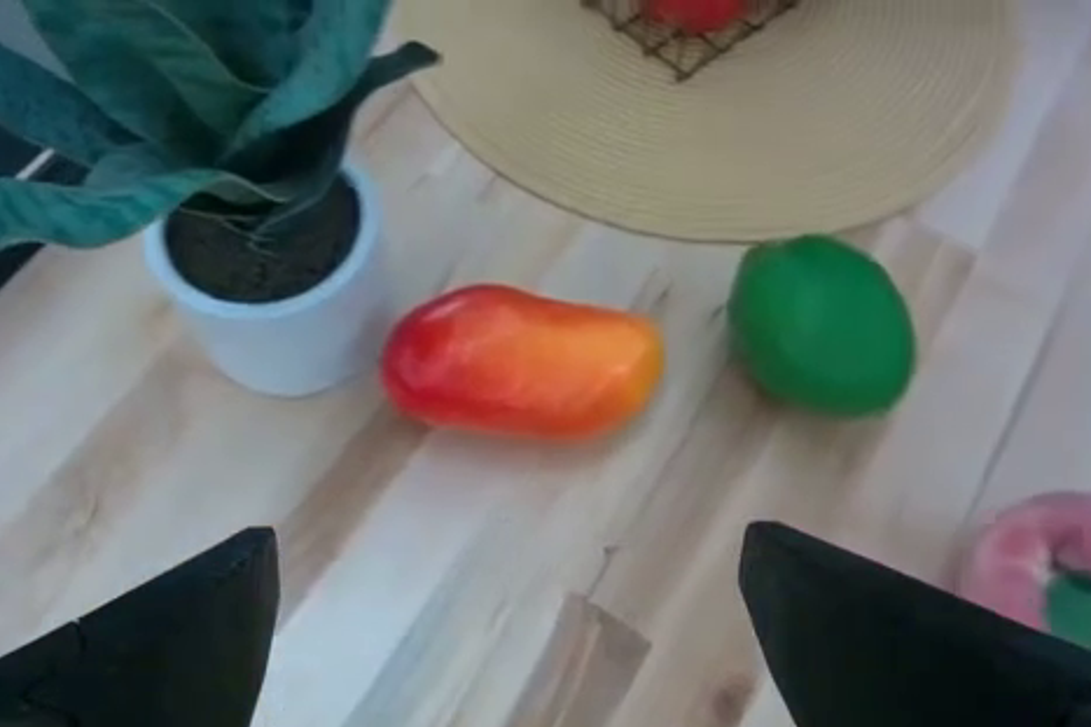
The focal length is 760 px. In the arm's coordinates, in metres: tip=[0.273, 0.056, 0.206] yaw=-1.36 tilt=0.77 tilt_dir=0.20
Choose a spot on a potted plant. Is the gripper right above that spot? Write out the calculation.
Potted plant: pixel (204, 106)
Where the gripper would land: (464, 692)
Gap right in the image ≈ -0.082 m
Gap up in the image ≈ 0.157 m
Image right, in the arm's axes = (cos(yaw), sin(yaw)) = (cos(-1.36), sin(-1.36)) = (0.209, -0.978)
Image up, in the arm's axes = (-sin(yaw), cos(yaw)) = (0.978, 0.209)
Move = gap right * image right + gap up * image up = -0.082 * (0.209, -0.978) + 0.157 * (0.978, 0.209) = (0.136, 0.113) m
Goal = tip + move = (0.273, 0.056) + (0.136, 0.113) = (0.409, 0.169) m
Length of the move = sqrt(0.136^2 + 0.113^2) = 0.177 m
Lined up (within 0.02 m)? 0.177 >= 0.02, so no
